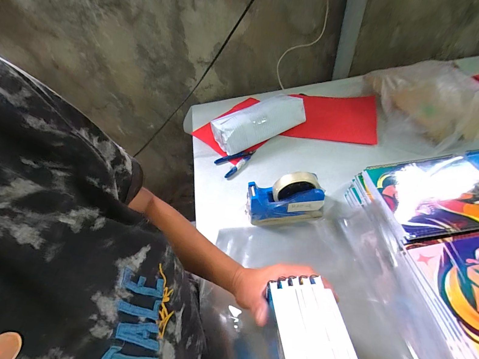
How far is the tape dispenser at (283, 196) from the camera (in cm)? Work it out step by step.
Opposite edges: (247, 205), (324, 191)
True size across the line of sight ≈ 16.4 cm
Size in pixels = √((324 − 247)² + (205 − 191)²) = 78 px
Focal length ≈ 230 px
Depth = focal length × true size ÷ size in pixels = 230 × 16.4 ÷ 78 = 48.4 cm
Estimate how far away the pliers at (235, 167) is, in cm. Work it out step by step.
Opposite edges: (225, 174), (254, 153)
True size across the line of sight ≈ 9.9 cm
Size in pixels = √((254 − 225)² + (174 − 153)²) = 36 px
Depth = focal length × true size ÷ size in pixels = 230 × 9.9 ÷ 36 = 63.2 cm
